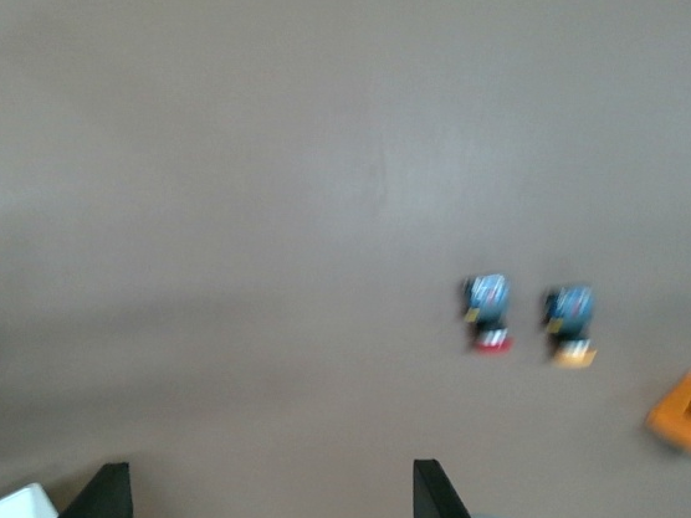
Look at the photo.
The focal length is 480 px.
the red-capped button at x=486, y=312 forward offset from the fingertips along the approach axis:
12.9 in
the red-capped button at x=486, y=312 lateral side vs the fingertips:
Right
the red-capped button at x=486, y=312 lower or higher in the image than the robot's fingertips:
Higher
